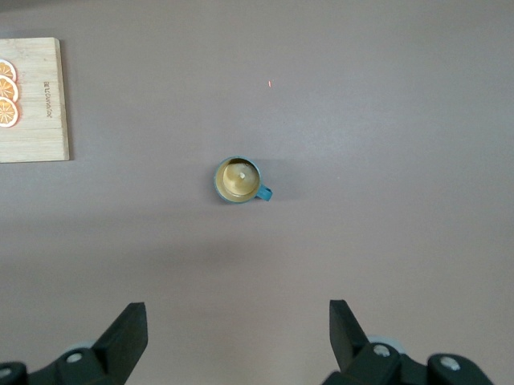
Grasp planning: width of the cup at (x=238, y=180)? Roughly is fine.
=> Around 9 cm, I'd say.
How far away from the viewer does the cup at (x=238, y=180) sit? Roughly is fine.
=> I'd estimate 63 cm.
